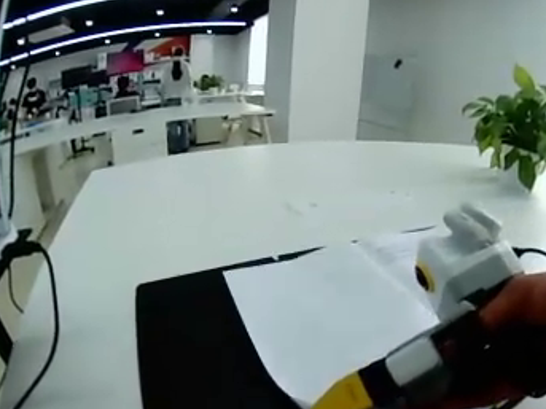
### So is point 258,357 further from the camera than 50 centimetres, would you say?
no

### Taking depth into account, what's the distance between point 110,247 and point 148,10? Report lengths in centimetres.
711.4 centimetres

### Tell me the distance from the camera to point 473,320. Report lengths in centimetres.
17.5 centimetres

### Looking at this photo, what's the depth of point 148,10? Report lengths in centimetres.
575.1 centimetres

### Point 456,239 and point 110,247: which one is nearer to the camera?
point 456,239

